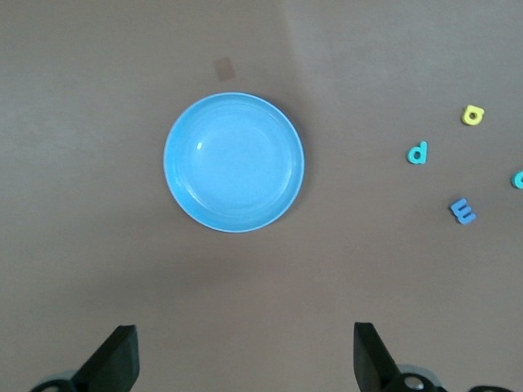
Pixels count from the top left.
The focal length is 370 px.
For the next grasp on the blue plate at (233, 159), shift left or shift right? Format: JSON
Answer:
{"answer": "left"}
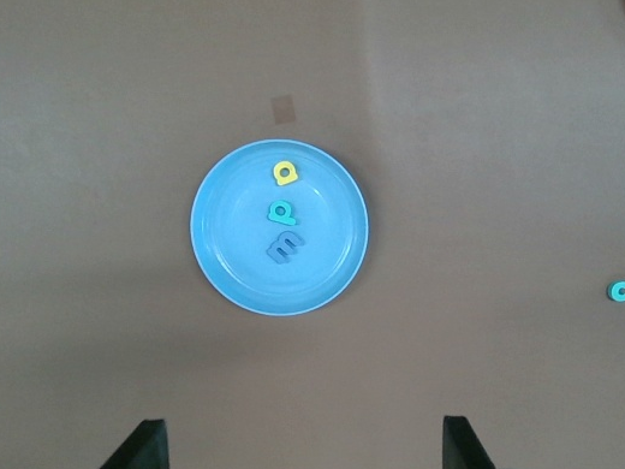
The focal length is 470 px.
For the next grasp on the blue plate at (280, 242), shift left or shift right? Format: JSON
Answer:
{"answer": "left"}
